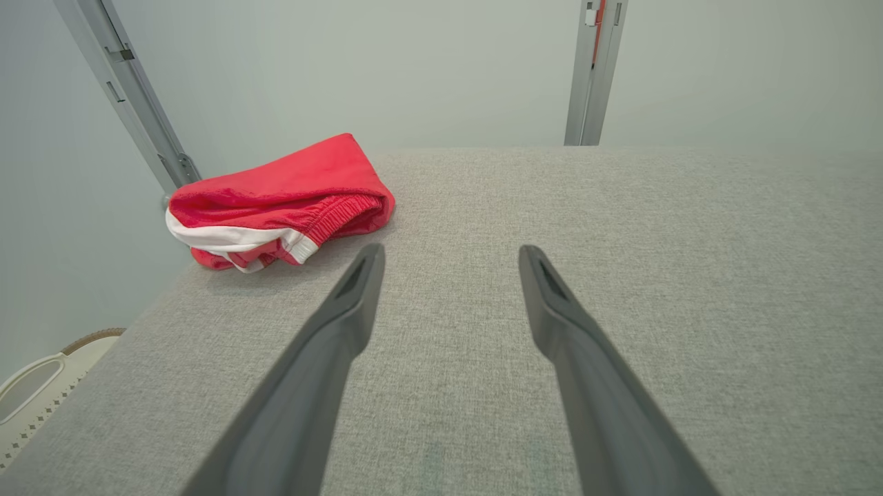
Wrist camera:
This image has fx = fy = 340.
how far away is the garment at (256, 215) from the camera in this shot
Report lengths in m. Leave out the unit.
0.226
